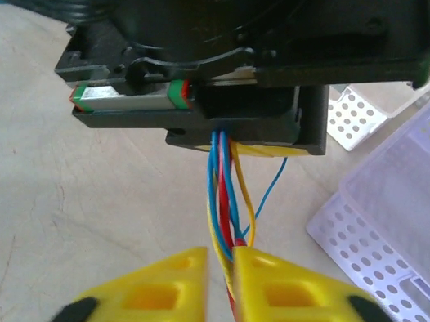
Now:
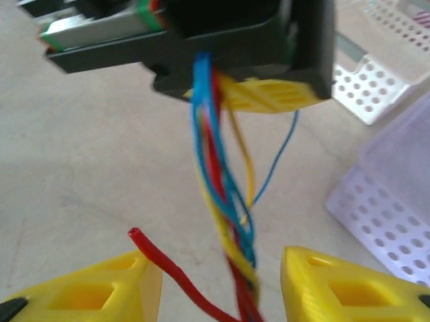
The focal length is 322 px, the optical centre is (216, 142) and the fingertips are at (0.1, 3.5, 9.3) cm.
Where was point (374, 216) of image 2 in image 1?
[351, 242]
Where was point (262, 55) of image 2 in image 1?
[272, 137]
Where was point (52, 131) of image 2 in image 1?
[44, 149]
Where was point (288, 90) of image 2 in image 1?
[288, 150]
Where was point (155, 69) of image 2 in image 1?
[172, 129]
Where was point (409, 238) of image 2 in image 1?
[383, 264]
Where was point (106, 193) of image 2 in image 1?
[96, 213]
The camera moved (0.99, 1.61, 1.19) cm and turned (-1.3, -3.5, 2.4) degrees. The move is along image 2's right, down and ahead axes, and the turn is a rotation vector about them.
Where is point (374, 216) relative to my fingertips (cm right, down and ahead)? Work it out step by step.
In image 1: (351, 242)
Lens distortion: small
Corrected for the turn = (351, 242) rotated by (1.3, 3.5, -2.4) degrees = (378, 231)
Shift in y = 231 - 216 = 15 px
Pixels from centre = 231 - 142 = 89 px
Depth = (focal length * move down - pixels from centre * move ahead) / shift = (322 * 1.61 - 89 * 1.19) / 15 = (518.42 - 105.91) / 15 = 412.51 / 15 = 27.5 cm
Right of the camera = (x - centre x) * depth / focal length = (374 - 216) * 27.5 / 322 = 13.5 cm
Down from the camera = (y - centre y) * depth / focal length = (216 - 142) * 27.5 / 322 = 6.3 cm
Offset = (right, down, depth) - fingertips = (13.5, 6.3, 27.5) - (0.1, 3.5, 9.3) = (13.4, 2.8, 18.2) cm
Between the fingers? no
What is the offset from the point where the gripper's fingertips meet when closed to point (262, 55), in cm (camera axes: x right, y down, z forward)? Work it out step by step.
In image 1: (272, 137)
Lens distortion: small
Corrected for the turn = (272, 137) rotated by (1.3, 3.5, -2.4) degrees = (292, 127)
Shift in y = 127 - 55 = 72 px
Pixels from centre = 127 - 142 = -15 px
Depth = (focal length * move down - pixels from centre * move ahead) / shift = (322 * 1.61 - (-15) * 1.19) / 72 = (518.42 - (-17.85)) / 72 = 536.27 / 72 = 7.4 cm
Right of the camera = (x - centre x) * depth / focal length = (262 - 216) * 7.4 / 322 = 1.1 cm
Down from the camera = (y - centre y) * depth / focal length = (55 - 142) * 7.4 / 322 = -2.0 cm
Offset = (right, down, depth) - fingertips = (1.1, -2.0, 7.4) - (0.1, 3.5, 9.3) = (1.0, -5.5, -1.9) cm
Between the fingers? no
